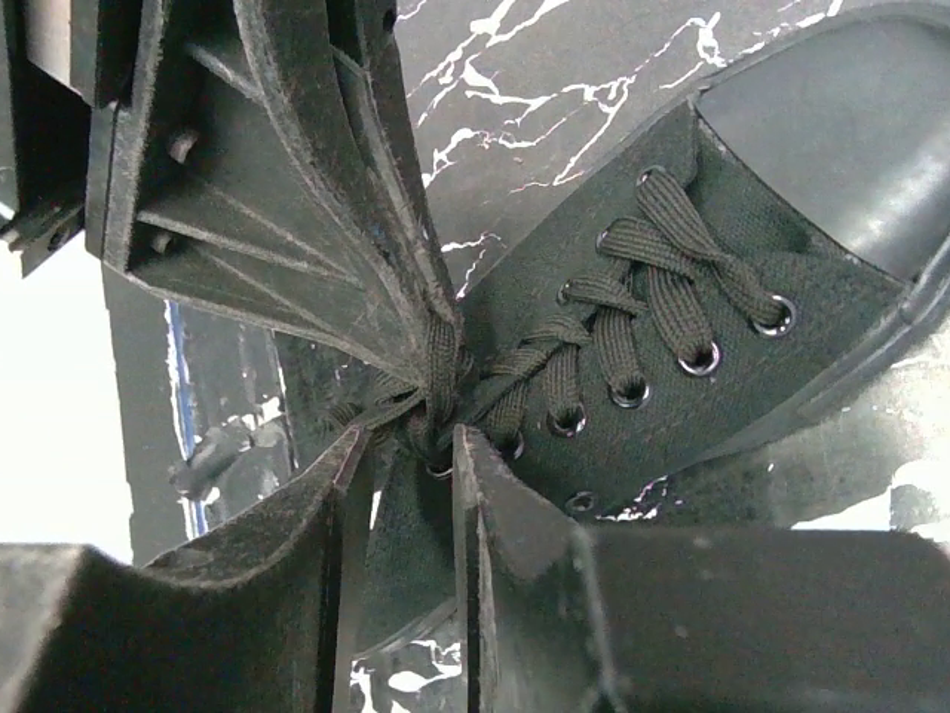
<question>After going 60 millimeters forward, am I still short of the shoe at pixel (768, 245)? Answer yes or no.</question>
<answer>No.</answer>
<question>What direction, left or right, puts the gripper in line with the shoe at pixel (768, 245)?</question>
<answer>Right.</answer>
